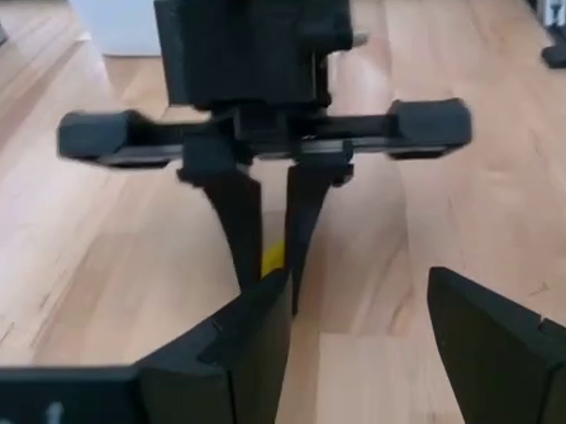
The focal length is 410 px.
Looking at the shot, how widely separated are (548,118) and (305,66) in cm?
23.7

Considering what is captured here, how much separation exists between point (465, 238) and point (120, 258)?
197 mm

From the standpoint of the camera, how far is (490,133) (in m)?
0.281

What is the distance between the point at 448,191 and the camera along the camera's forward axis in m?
0.248

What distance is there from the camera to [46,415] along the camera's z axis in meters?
0.037

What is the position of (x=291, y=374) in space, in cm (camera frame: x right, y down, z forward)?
(0.4, 7.3, 18.5)

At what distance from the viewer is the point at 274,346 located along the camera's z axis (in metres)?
0.084

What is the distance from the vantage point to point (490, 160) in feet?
0.863

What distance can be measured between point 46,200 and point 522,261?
0.298 m

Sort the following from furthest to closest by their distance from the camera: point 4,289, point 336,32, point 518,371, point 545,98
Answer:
point 545,98 → point 4,289 → point 336,32 → point 518,371

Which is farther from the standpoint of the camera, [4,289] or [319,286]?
[4,289]

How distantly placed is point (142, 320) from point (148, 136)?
9.2 centimetres

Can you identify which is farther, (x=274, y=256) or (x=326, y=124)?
(x=274, y=256)

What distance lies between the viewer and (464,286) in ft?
0.285

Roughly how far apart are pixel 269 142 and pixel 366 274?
0.091 meters

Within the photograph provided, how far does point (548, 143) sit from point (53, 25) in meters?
0.518

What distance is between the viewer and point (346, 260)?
22.3 centimetres

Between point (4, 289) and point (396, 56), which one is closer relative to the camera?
point (4, 289)

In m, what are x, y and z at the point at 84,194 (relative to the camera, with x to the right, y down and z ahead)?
(-0.132, -0.012, 0.288)

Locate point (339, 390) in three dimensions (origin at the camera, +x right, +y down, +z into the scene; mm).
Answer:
(25, 78, 177)

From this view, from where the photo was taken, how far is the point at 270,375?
8.3 cm

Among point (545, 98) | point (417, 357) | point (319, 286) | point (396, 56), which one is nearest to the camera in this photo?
point (417, 357)

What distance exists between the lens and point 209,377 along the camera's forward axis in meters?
0.056
